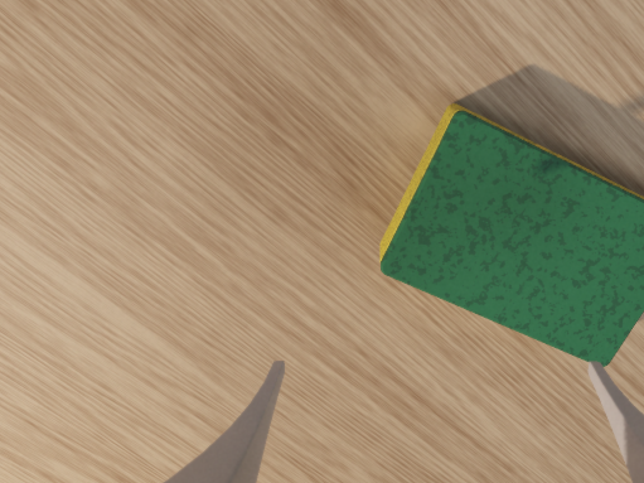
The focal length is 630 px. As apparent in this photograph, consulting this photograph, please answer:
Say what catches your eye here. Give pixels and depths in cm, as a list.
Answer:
- sponge (529, 238): 24.7 cm

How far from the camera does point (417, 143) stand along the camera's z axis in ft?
0.882

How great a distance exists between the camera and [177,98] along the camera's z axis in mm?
271

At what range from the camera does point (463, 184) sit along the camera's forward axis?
24.2 cm

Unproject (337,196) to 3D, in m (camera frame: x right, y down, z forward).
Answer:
(0.007, -0.020, 0.279)

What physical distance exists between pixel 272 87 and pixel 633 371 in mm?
219

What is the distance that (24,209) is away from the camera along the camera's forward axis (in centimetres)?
29.2

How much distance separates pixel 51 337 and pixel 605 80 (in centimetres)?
27.6

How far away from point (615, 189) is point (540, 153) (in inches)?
1.37

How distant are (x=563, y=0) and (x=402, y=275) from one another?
12.8 centimetres

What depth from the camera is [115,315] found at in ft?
1.003

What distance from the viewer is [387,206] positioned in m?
0.279

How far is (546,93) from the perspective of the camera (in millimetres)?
258

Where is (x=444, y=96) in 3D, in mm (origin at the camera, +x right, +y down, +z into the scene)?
(52, -61, 262)

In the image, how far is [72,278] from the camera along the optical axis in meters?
0.301
